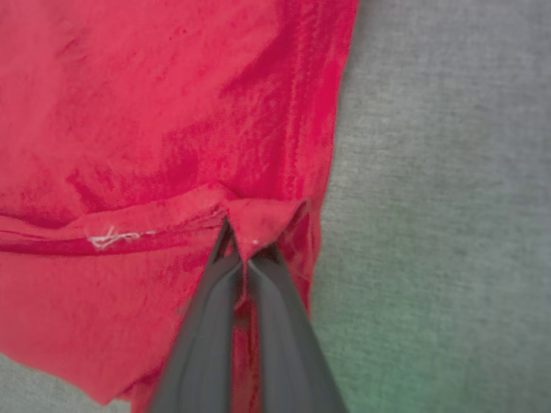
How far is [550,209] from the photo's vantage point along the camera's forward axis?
9.3cm

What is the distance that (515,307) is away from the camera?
0.09 m

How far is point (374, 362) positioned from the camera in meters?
0.09

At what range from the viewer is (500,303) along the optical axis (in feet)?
0.30

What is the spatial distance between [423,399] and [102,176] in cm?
13.6

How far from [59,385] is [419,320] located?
5.59 inches

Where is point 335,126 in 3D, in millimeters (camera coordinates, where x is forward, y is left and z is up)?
(102, -21, 28)

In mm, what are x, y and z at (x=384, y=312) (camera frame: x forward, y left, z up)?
(94, -35, -34)

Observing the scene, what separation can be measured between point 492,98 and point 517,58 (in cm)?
1.7

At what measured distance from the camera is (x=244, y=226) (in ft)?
0.27

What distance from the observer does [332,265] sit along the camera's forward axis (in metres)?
0.10

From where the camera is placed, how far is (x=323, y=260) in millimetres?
97

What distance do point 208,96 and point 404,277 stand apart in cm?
9.2

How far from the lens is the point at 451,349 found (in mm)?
91

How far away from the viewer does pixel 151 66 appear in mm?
112

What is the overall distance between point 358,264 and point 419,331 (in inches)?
1.06

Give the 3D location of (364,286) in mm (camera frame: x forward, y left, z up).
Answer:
(95, -28, -26)
